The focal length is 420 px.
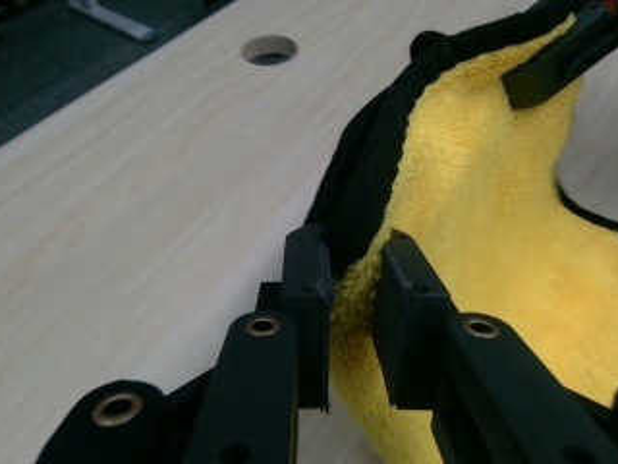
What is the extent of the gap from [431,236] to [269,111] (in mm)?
207

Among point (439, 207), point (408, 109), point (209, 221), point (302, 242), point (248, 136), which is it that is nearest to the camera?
point (302, 242)

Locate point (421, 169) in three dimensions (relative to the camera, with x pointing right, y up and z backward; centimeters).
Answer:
(3.7, 2.1, -13.8)

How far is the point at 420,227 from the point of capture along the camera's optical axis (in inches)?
5.41

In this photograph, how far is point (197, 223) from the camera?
258 millimetres

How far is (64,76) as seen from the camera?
5.082 feet

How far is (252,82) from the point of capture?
13.46 inches

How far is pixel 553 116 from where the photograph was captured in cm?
19.6

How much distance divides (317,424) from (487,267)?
0.11m

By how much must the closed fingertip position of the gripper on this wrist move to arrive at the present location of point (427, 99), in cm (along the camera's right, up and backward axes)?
(3.0, 5.2, -2.6)

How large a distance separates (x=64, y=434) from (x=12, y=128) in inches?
66.27

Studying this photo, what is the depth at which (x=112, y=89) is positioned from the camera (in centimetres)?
34.2

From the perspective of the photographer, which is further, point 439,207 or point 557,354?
point 557,354

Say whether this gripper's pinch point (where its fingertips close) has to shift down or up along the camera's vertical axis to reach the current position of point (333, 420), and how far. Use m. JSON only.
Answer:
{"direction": "down", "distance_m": 0.077}

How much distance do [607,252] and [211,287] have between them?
0.22 m

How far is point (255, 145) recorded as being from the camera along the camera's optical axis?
296 millimetres

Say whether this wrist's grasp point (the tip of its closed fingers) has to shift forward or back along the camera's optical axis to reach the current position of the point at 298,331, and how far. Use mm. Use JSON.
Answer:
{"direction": "back", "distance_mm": 38}

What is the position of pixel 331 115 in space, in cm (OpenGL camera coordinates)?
(1.7, 8.7, -31.4)

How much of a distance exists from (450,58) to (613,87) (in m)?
0.27

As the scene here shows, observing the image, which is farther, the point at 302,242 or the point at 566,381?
the point at 566,381

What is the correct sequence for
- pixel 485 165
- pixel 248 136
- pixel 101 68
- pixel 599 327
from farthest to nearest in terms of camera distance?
pixel 101 68, pixel 248 136, pixel 599 327, pixel 485 165

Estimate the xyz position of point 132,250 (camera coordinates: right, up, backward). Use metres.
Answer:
(-0.104, -0.011, -0.247)

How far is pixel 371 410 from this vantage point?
10.2 cm

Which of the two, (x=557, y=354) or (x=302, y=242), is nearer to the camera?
(x=302, y=242)

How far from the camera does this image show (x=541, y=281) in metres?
0.21

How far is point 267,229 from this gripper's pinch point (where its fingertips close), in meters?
0.14
